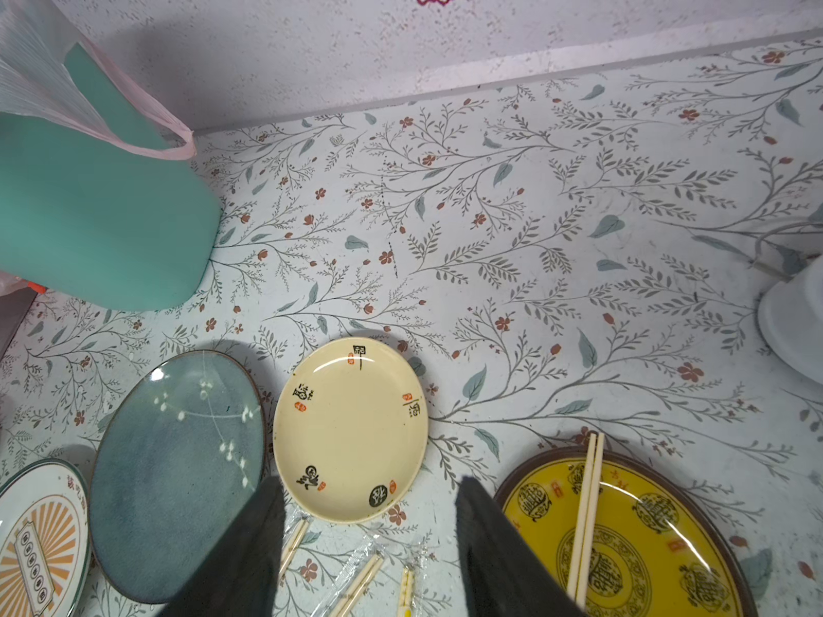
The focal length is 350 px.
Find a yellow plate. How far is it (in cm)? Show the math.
Location: (351, 414)
Opposite edges: (273, 430), (427, 430)
Span in the image = 427 - 273 = 154 px
True span ~ 14.9 cm
Distance = focal length * true span / span in the image = 350 * 14.9 / 154 = 33.9 cm
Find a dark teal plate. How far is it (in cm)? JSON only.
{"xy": [180, 457], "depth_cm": 36.9}
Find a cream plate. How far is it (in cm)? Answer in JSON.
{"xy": [19, 573], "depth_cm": 37.8}
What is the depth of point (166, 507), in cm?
35.0
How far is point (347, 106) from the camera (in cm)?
54.0
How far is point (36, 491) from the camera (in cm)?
40.9
